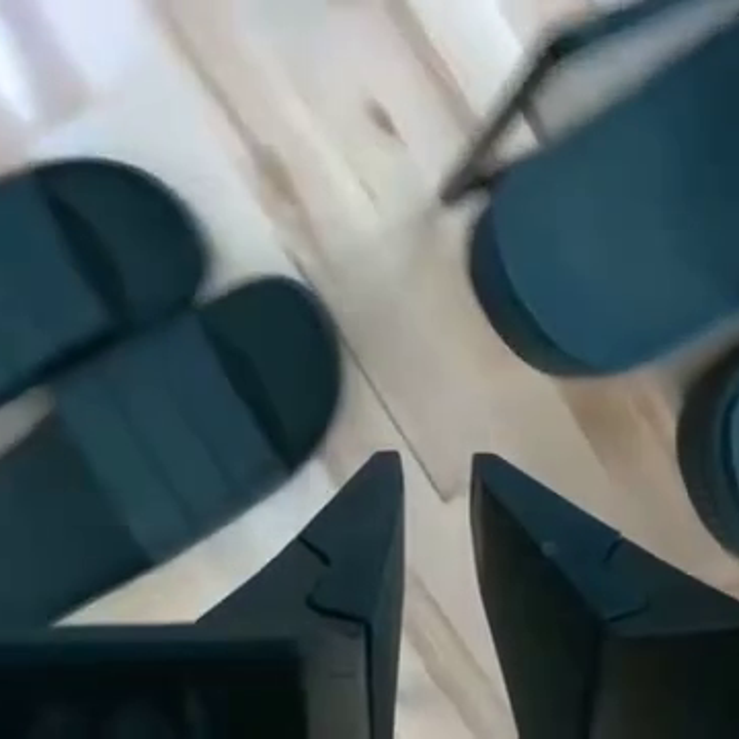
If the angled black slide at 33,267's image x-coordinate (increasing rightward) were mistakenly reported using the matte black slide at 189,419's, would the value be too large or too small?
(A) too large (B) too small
A
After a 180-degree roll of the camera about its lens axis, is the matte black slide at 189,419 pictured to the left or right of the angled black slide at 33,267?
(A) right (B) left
B
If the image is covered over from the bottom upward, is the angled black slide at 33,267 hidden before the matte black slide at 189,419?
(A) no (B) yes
A
